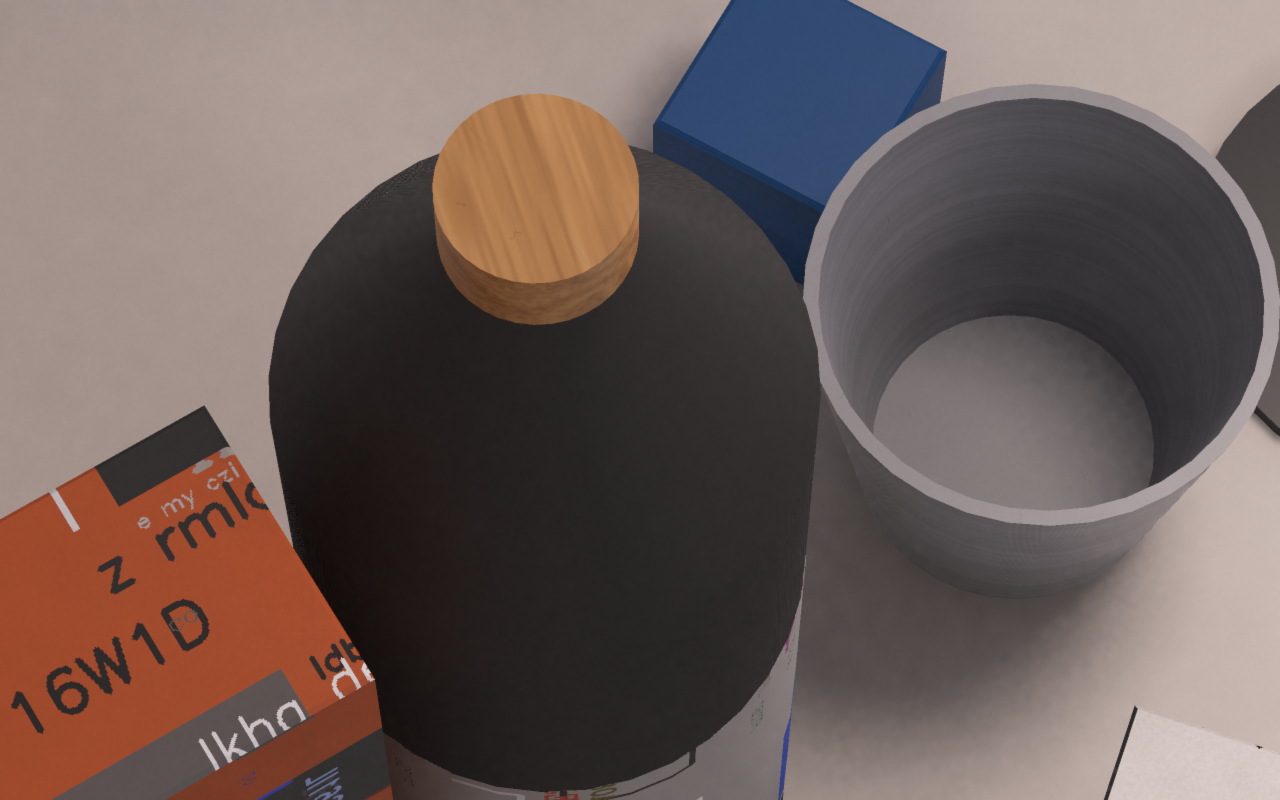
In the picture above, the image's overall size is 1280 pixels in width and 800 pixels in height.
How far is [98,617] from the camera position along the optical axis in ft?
2.493

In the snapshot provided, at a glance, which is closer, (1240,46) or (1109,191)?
(1109,191)

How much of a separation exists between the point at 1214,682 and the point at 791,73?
0.494 feet

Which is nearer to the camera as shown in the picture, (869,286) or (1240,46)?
(869,286)

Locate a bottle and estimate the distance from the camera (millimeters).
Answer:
(556, 465), 778 millimeters

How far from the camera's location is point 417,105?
42.95 inches

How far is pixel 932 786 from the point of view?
3.401 ft

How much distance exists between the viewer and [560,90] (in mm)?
1092

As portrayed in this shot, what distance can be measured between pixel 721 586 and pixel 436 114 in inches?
11.93

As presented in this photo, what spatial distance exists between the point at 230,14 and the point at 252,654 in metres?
0.362

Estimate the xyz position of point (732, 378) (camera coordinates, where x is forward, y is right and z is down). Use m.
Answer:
(0.792, 0.014, -0.003)

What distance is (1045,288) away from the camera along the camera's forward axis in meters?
1.059

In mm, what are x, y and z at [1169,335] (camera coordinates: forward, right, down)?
(1040, 107, -13)

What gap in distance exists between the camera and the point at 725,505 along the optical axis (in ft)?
2.619

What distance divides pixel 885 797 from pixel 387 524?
0.862 feet

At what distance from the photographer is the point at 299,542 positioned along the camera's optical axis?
0.835m

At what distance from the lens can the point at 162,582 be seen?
2.500 ft

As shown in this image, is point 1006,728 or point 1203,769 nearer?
point 1203,769
